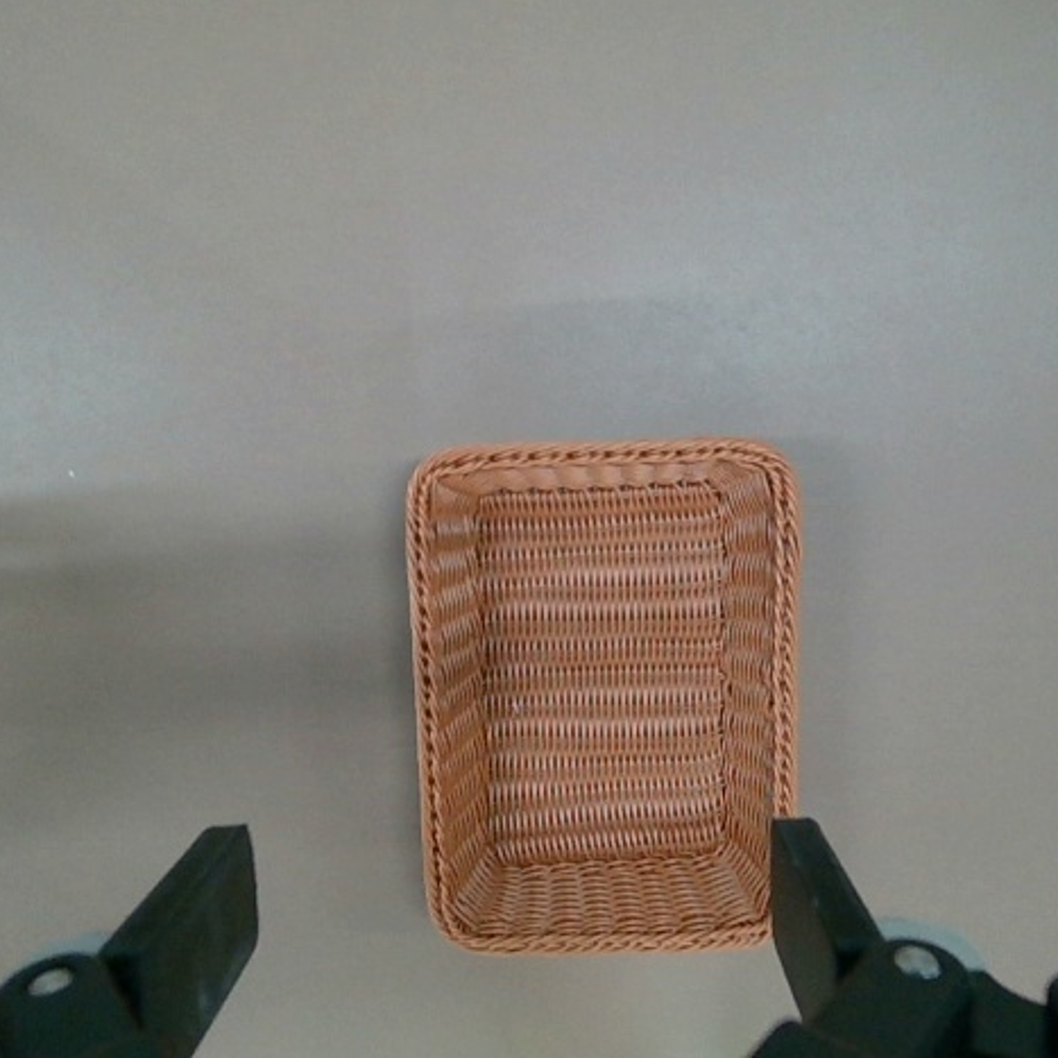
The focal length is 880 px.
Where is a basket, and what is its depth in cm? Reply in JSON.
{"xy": [603, 592], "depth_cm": 60.0}
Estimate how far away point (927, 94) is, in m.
0.555
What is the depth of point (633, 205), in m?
0.570
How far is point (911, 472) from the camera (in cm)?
58.9
